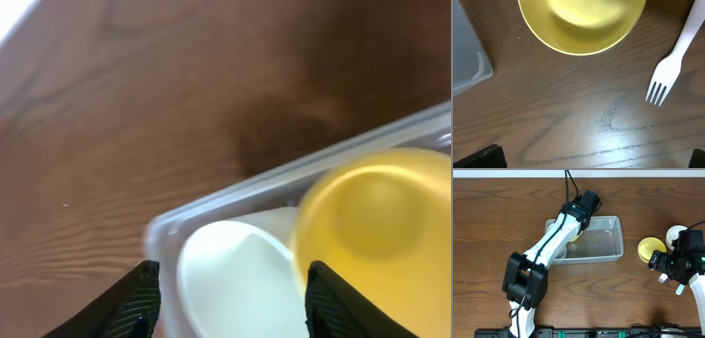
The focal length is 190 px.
Question: Gripper pointing at the yellow bowl @ (x=583, y=15) with under 4 centimeters of offset from its axis?
Answer: Nope

Question: Approach-axis distance from fingertips to the yellow bowl @ (x=583, y=15), please. [cm]
Answer: 16.0 centimeters

